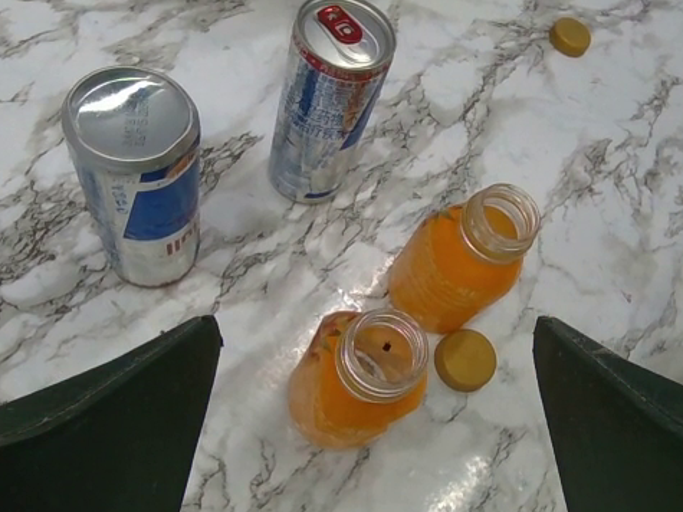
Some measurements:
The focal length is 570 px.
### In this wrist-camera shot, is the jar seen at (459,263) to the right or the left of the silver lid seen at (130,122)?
right

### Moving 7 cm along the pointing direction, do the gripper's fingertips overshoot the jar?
nope

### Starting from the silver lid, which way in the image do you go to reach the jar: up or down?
down

